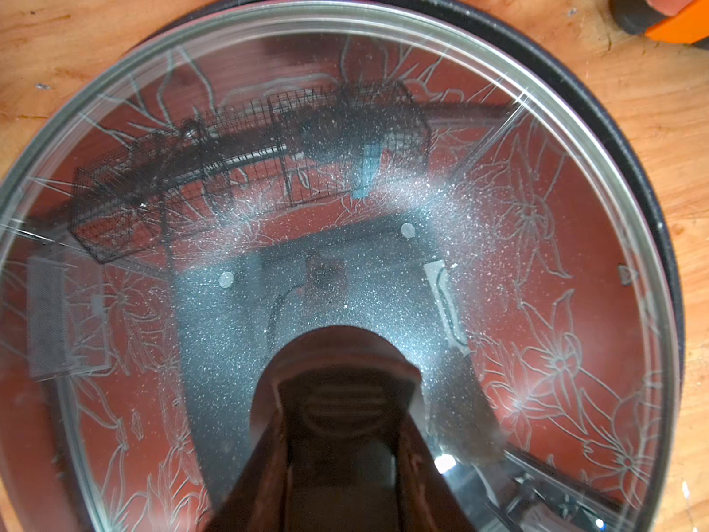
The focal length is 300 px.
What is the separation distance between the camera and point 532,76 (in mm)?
121

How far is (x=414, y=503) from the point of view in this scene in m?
0.06

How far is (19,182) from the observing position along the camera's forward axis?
0.11 metres

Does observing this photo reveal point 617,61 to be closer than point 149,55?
No

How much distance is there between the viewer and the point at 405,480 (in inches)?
2.74

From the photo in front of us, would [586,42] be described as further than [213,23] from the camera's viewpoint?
Yes

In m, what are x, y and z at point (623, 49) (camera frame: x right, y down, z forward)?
(0.198, -0.150, 0.224)

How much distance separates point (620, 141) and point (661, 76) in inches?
6.90

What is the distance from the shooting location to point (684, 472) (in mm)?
252

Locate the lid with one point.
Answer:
(232, 230)

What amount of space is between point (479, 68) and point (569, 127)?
0.140ft

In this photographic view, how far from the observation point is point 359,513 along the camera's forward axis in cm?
6.6

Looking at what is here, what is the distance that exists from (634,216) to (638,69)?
18.2cm

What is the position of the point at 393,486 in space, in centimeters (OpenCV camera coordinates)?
(0.9, 4.9, 7.2)

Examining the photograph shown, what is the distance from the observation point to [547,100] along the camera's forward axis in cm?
12.3

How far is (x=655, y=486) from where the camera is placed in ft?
0.45

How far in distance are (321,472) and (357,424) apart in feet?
0.05

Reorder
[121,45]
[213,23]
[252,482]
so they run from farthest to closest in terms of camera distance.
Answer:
[121,45]
[213,23]
[252,482]
